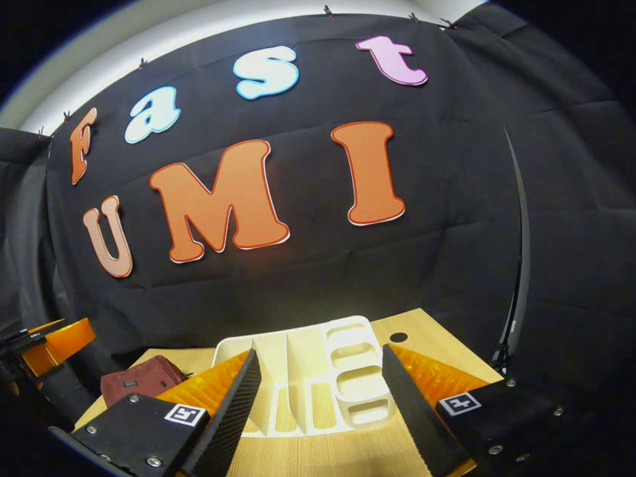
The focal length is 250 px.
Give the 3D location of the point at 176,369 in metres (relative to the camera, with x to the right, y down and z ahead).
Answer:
(-0.403, 0.417, 0.503)

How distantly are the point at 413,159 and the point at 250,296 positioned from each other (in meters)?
0.64

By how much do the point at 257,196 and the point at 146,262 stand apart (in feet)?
1.40

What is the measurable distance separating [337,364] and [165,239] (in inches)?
22.85

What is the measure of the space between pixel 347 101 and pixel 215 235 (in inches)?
21.09

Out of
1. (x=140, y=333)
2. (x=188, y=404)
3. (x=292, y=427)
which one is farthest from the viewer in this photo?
(x=140, y=333)

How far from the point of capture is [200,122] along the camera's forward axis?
530 millimetres

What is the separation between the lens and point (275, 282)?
662 mm

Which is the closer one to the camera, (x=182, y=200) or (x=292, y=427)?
(x=292, y=427)

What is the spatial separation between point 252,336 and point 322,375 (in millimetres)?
213

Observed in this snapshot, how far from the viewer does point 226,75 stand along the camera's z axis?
50.2 cm

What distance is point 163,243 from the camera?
1.955 feet

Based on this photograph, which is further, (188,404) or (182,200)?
(182,200)

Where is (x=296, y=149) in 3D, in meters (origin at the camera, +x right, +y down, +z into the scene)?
(-0.052, -0.250, 0.562)

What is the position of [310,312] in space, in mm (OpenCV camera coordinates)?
(-22, 261, 715)

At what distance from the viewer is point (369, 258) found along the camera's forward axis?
669 millimetres

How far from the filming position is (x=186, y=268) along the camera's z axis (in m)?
0.62

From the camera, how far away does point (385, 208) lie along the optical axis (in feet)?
2.02

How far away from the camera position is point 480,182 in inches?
23.78

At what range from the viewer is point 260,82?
0.52m

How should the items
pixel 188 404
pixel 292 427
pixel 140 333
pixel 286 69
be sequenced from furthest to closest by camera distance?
pixel 140 333 > pixel 286 69 > pixel 292 427 > pixel 188 404

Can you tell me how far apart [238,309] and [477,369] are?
69.2 cm

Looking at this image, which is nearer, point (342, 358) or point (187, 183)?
point (342, 358)
